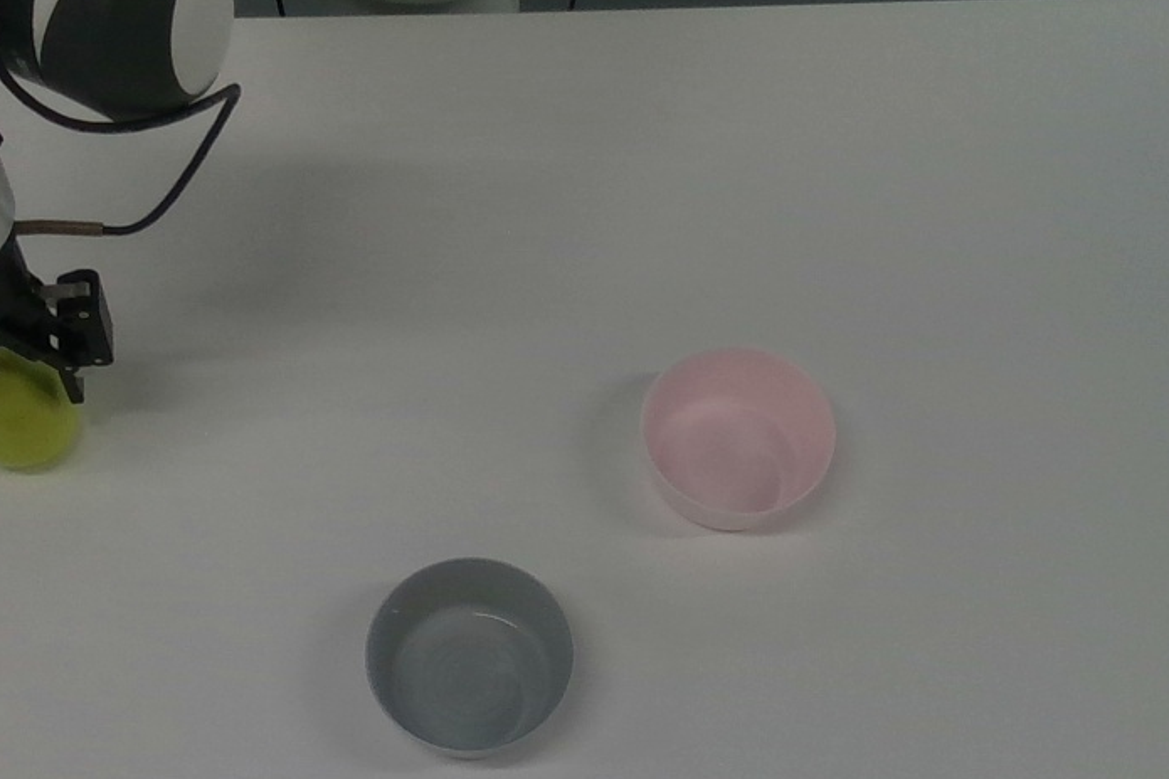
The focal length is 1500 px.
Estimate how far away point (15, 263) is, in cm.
77.8
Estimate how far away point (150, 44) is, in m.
0.651
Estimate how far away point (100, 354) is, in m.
0.859
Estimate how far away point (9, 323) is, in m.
0.821
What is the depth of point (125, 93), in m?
0.667
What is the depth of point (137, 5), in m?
0.639
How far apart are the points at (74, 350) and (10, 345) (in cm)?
4.1
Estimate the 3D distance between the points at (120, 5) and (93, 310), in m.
0.217
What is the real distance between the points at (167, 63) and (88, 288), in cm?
19.6
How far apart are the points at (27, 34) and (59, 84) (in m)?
0.027
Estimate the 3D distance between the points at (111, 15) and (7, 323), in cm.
23.4
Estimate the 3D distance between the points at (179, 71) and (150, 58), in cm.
1.5
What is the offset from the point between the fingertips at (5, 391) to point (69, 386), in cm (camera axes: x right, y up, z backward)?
4.4, 0.1, 1.6
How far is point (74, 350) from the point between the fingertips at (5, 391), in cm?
7.2
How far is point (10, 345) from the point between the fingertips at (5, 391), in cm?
8.1
